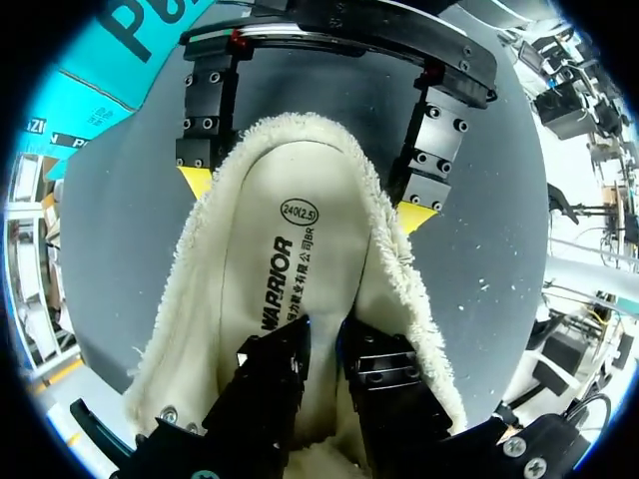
> Range to the spot at (317, 102) in centimetres?
about 11.2 cm
> Give the depth of the insole at pixel (290, 270) relative to the camera. (in centimetres)
about 9.9 cm
> In three-dimensional space, how far apart are the insole at pixel (290, 270) and the spot at (217, 244) in centimetres?
about 3.6 cm
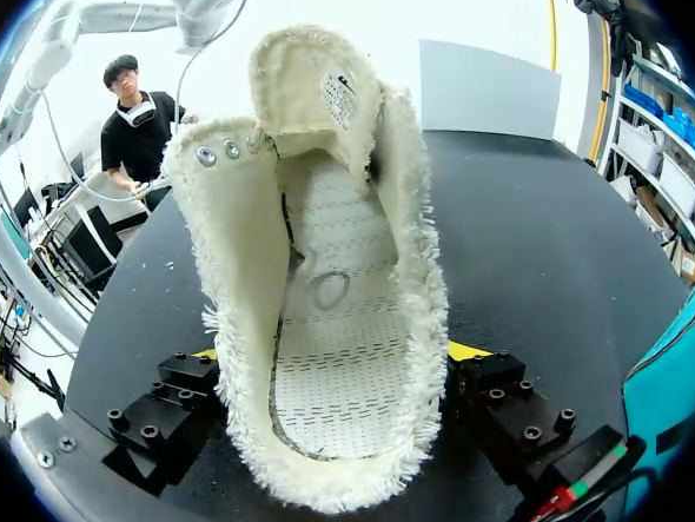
> Range to the spot at (358, 429) in centimetres?
about 7.6 cm
> Give the depth of the shoe at pixel (332, 330) relative to the camera. (in centimetres)
about 10.9 cm
> In three-dimensional space, how far apart are the spot at (346, 92) and the spot at (186, 240) in centimetres?
about 18.0 cm
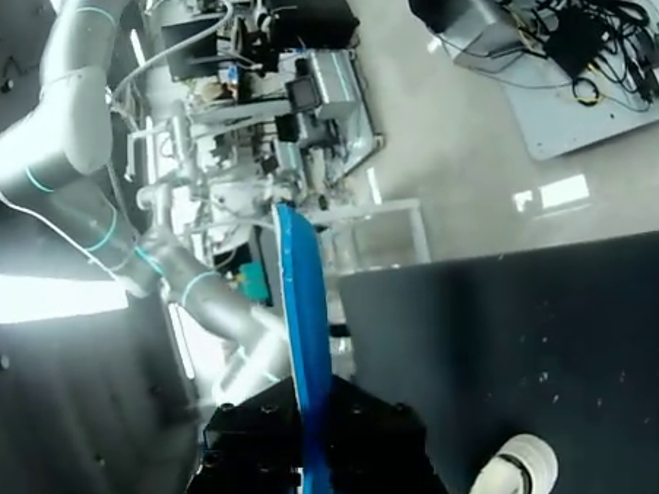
> Range to the insole at pixel (303, 333) in centimetres?
about 8.8 cm
> Give the depth of the spot at (551, 341) relative to the camera. (in centimetres)
about 21.0 cm
> In three-dimensional space, how far apart are the spot at (85, 126) and the insole at pixel (303, 333) in centimetres?
about 36.1 cm
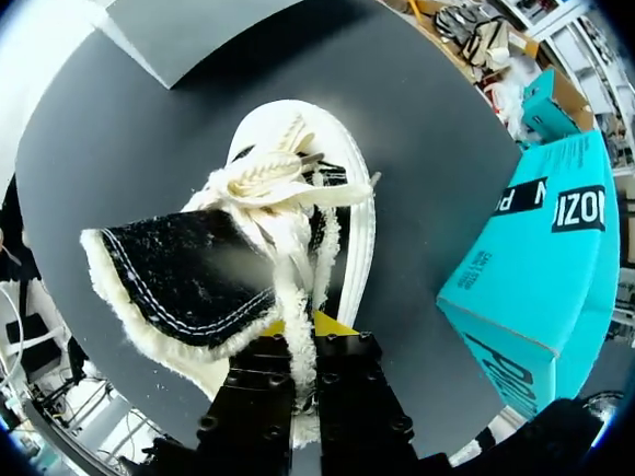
> Range to the spot at (233, 76) in centimetres?
about 18.5 cm
> Give the depth of the spot at (381, 117) relative to the camera. (in centimetres)
about 20.4 cm
> In three-dimensional space, how far apart are the spot at (381, 117) and the spot at (382, 55) in centimetres?
about 9.5 cm
